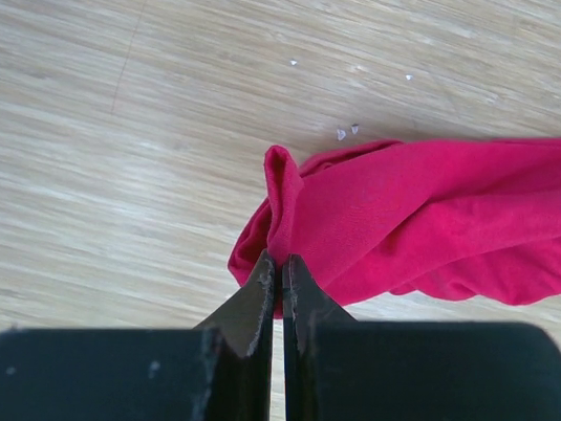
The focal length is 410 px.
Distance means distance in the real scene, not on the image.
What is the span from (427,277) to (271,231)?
0.19m

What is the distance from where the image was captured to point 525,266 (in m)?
0.30

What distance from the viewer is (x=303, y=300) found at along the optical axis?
0.330 ft

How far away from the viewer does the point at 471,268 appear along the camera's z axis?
0.30 m

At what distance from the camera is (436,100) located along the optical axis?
29.1 centimetres

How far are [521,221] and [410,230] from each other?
76 mm

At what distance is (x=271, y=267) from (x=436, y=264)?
19.3 cm

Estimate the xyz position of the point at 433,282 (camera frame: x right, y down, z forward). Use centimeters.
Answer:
(11.3, 5.3, 30.1)

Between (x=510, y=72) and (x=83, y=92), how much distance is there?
0.30 metres

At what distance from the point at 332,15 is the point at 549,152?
182 mm

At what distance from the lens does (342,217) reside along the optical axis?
0.797 ft

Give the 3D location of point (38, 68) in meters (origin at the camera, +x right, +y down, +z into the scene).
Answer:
(-0.163, -0.096, 0.280)

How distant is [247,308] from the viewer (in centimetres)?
9.5

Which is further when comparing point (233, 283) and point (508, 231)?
point (233, 283)

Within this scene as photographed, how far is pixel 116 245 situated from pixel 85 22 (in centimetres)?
15.5

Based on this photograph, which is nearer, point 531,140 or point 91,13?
point 91,13

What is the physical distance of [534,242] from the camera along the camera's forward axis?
0.974 feet

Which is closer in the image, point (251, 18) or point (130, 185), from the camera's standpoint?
point (251, 18)

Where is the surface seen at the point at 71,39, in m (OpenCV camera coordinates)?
(-0.139, -0.114, 0.276)

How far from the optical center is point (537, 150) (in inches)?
11.32

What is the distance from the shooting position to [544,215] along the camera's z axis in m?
0.28
